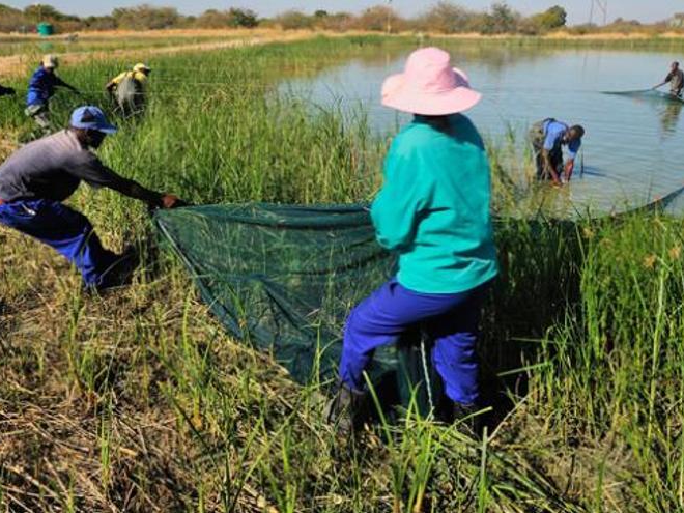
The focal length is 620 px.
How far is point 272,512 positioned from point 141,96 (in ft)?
23.4

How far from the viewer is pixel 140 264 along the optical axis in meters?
3.64

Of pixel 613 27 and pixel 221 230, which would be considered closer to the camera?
pixel 221 230

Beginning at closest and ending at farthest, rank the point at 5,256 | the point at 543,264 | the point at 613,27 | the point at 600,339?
the point at 600,339
the point at 543,264
the point at 5,256
the point at 613,27

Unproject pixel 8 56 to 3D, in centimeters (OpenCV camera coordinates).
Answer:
(-983, -590, 1838)

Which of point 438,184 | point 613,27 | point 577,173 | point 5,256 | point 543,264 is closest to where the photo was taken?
point 438,184

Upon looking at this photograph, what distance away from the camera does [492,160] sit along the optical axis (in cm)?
616

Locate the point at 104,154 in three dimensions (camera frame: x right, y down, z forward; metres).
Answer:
(-1.91, -0.82, 5.00)

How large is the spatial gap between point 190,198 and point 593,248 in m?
2.81

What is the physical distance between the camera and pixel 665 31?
5394 cm

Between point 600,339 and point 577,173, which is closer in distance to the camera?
point 600,339

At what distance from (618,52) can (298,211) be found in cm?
3407

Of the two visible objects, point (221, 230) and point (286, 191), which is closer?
point (221, 230)

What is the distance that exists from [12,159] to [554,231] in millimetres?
3020

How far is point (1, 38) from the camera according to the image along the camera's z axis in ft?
119

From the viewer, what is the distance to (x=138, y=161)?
4563 millimetres

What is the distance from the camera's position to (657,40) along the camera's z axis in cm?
3997

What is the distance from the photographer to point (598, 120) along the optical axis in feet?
41.7

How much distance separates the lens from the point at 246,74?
396 inches

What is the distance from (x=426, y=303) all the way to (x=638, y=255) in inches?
41.9

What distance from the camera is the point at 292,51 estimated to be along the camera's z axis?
22.5 meters

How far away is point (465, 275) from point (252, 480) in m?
1.02

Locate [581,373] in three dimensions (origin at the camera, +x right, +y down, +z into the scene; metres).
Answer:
(0.96, 0.47, 2.48)
